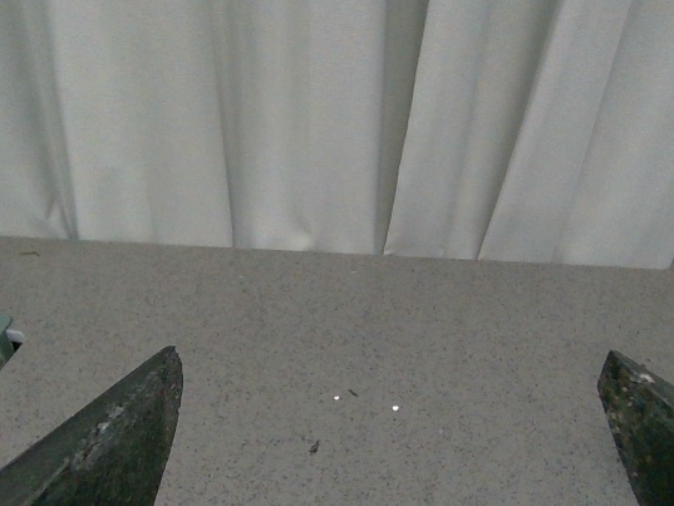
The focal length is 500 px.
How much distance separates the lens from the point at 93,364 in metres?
0.474

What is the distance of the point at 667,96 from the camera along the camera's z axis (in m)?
0.559

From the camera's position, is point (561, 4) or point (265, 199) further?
point (265, 199)

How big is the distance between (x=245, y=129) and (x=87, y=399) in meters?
0.340

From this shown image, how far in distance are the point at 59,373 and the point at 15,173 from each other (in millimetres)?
301

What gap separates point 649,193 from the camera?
620 millimetres

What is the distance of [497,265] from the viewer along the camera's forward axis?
2.179 feet

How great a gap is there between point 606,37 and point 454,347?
355 mm

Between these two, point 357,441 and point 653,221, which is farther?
point 653,221

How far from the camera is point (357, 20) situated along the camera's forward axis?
52.2 centimetres

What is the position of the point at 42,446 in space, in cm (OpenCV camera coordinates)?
(-4.1, 2.7, 6.9)

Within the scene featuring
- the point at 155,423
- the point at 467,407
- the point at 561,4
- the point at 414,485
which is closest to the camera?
the point at 155,423

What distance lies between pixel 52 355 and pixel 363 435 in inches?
12.25

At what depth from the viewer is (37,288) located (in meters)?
0.574

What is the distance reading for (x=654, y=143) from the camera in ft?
1.925

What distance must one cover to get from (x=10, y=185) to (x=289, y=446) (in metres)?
0.501

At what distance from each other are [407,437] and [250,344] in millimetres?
184

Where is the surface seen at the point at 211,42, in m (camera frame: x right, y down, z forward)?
(-0.134, -0.224, 0.542)

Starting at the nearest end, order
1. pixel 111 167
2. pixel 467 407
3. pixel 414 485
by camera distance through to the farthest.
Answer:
pixel 414 485 → pixel 467 407 → pixel 111 167

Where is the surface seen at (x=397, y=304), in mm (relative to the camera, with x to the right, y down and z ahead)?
(70, 60, 578)

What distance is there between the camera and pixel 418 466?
1.293 feet

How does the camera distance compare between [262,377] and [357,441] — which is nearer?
[357,441]

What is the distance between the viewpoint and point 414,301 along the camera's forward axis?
58.5 cm
